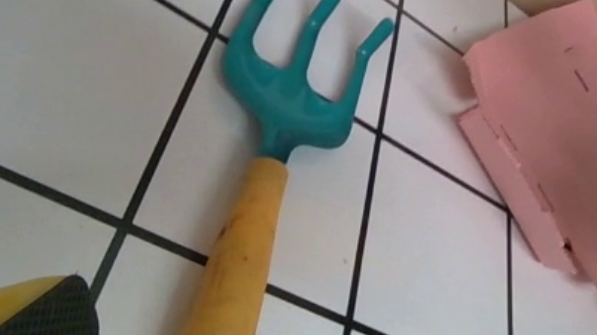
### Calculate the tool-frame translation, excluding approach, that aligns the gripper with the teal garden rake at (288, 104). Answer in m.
left: 0.040 m, then down: 0.053 m

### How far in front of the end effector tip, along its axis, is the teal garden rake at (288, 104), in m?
approximately 0.169 m

